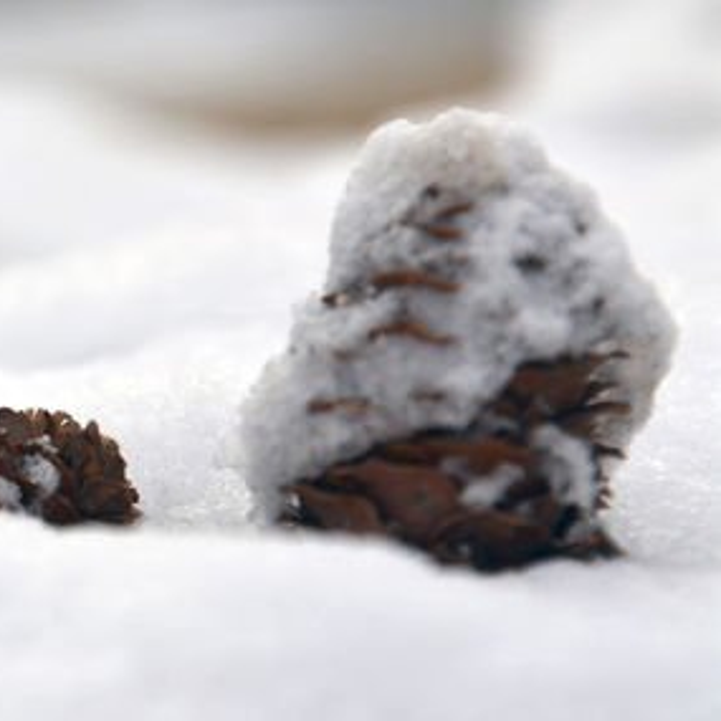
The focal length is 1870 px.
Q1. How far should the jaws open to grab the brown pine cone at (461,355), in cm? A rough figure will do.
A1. Somewhere near 5 centimeters.

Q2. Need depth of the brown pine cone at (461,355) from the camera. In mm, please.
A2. It's about 252 millimeters away.

